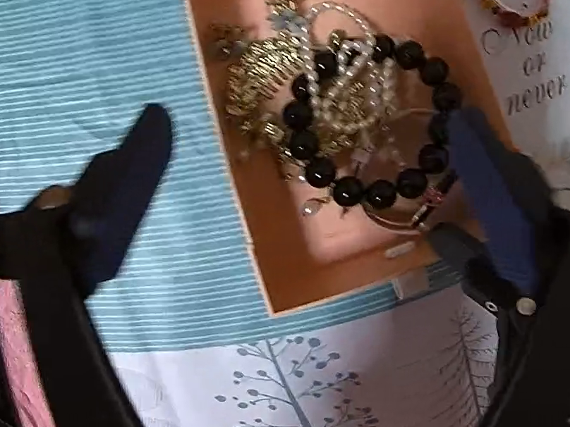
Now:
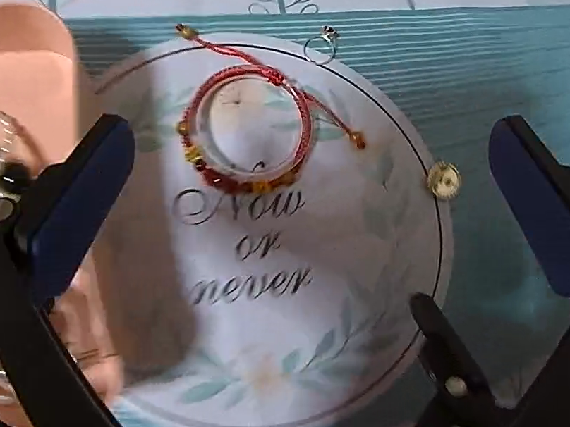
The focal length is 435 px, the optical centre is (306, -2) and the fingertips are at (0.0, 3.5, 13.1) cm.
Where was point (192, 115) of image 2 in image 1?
out of view
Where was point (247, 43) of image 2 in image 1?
out of view
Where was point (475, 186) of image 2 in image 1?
out of view
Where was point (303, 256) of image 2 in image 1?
[559, 68]
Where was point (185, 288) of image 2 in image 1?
[500, 104]
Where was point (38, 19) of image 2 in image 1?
out of view
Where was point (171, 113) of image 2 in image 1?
out of view
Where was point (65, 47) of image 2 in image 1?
out of view
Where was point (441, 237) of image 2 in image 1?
out of view
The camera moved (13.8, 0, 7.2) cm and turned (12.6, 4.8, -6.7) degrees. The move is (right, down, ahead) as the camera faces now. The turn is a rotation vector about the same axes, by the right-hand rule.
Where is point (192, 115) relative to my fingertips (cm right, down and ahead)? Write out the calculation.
In image 1: out of view, so can't triangulate
Depth by eye ≈ 19.7 cm
Right of the camera ≈ -5.4 cm
Down from the camera ≈ 5.5 cm
Offset = (right, down, depth) − fingertips = (-5.4, 5.5, 19.7) − (0.0, 3.5, 13.1) = (-5.4, 2.0, 6.6) cm
Would closing now pinch that exact spot? no
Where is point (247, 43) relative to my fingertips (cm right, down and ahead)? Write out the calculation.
In image 1: out of view, so can't triangulate
Depth by eye ≈ 22.4 cm
Right of the camera = (x − centre x) × depth ÷ focal length = (247 − 306) × 22.4 ÷ 435 = -3.0 cm
Down from the camera = (y − centre y) × depth ÷ focal length = (43 − (-2)) × 22.4 ÷ 435 = 2.3 cm
Offset = (right, down, depth) − fingertips = (-3.0, 2.3, 22.4) − (0.0, 3.5, 13.1) = (-3.0, -1.2, 9.3) cm
Would closing now pinch that exact spot? no
